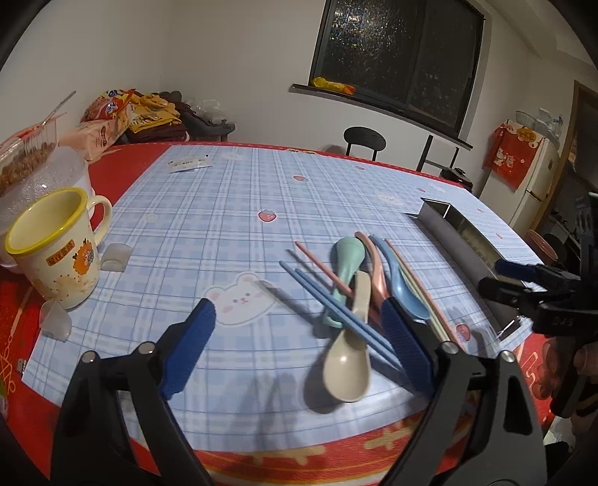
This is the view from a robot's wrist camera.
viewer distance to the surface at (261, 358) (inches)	6.1
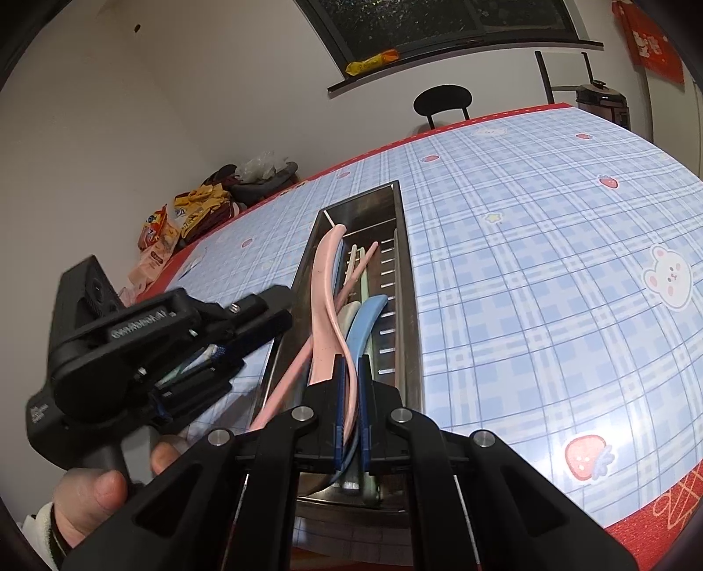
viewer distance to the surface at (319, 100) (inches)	40.2
